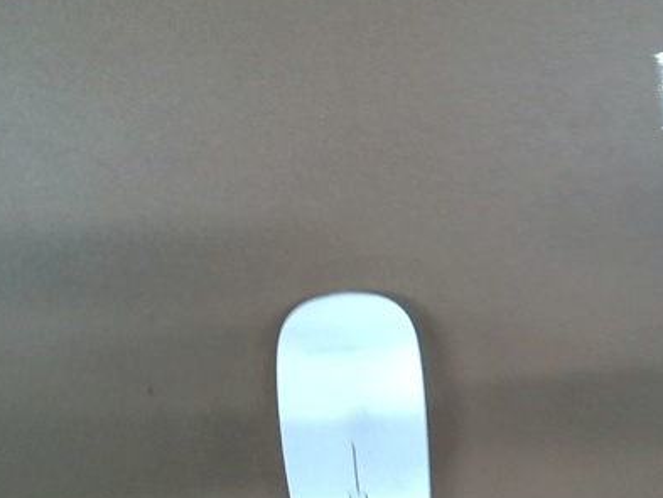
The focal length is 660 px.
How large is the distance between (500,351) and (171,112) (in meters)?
0.159

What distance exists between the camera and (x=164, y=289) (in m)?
0.268

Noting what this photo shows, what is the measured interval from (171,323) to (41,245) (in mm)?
60

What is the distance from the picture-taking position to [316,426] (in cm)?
26.0

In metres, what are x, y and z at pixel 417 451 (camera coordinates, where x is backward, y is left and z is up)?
(-0.258, -0.035, -0.082)

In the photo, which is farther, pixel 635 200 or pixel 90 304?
pixel 90 304

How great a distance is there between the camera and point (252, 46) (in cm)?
25.1

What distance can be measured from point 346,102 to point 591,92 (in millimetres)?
92

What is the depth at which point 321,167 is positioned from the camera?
25.5 centimetres

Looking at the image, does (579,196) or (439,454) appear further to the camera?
(439,454)

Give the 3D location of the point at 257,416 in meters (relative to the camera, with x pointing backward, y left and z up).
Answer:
(-0.272, 0.030, -0.070)

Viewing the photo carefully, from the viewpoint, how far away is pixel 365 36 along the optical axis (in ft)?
0.808

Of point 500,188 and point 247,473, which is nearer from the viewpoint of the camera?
point 500,188

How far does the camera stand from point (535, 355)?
257mm

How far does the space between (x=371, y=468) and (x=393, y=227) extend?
9.8cm

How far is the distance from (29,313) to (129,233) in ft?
0.178

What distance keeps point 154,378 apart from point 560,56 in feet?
0.672

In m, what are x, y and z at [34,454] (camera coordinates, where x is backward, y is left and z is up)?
(-0.284, 0.126, -0.088)

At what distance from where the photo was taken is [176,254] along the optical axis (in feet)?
0.872

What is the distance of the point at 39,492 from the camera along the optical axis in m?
0.287

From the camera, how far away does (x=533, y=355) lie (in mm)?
257
